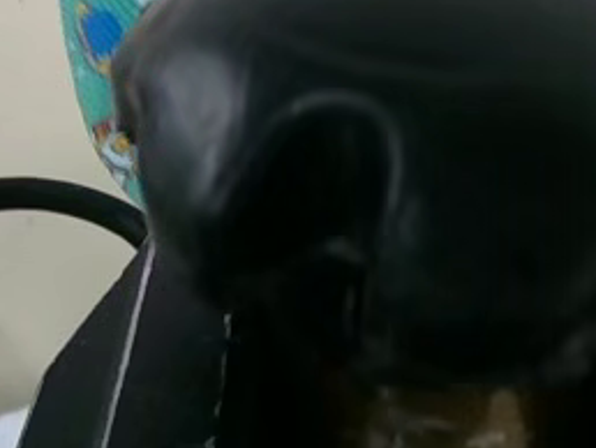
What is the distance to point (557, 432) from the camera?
2.75 inches

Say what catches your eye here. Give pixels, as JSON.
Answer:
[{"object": "black handle", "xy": [465, 102]}]

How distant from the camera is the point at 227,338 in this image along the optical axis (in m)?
0.068

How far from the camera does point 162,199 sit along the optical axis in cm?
6.0

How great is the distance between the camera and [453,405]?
6.3cm

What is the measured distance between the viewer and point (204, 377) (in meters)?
0.065
